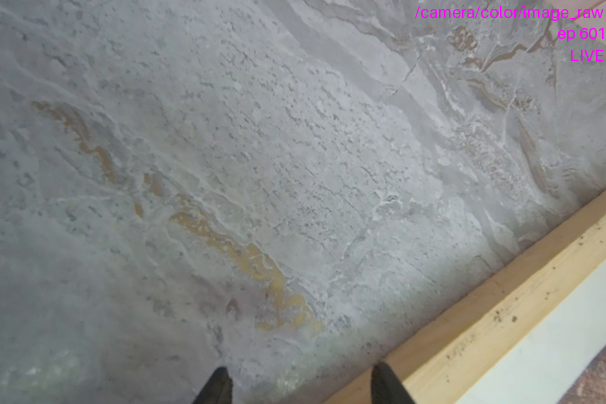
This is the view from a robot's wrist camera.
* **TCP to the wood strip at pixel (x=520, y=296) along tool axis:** 55 mm.
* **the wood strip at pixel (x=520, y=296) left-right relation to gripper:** Right.
